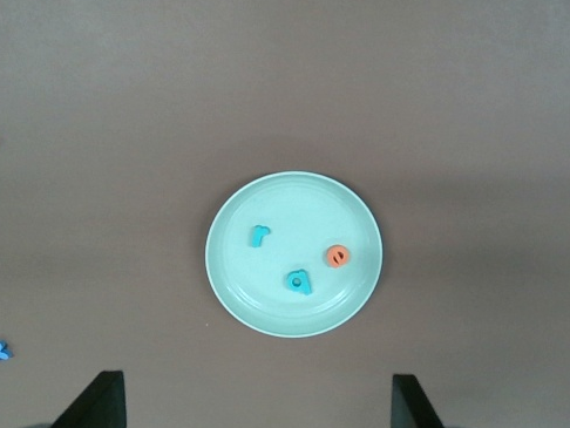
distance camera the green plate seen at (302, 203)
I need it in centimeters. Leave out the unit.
51.3
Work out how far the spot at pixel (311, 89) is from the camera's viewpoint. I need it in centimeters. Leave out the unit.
48.5
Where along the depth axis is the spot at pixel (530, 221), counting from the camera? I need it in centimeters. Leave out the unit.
52.1
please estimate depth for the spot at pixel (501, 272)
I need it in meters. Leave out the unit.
0.538
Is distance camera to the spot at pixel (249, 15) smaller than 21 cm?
Nope
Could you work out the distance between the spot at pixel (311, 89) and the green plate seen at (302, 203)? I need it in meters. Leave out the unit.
0.124
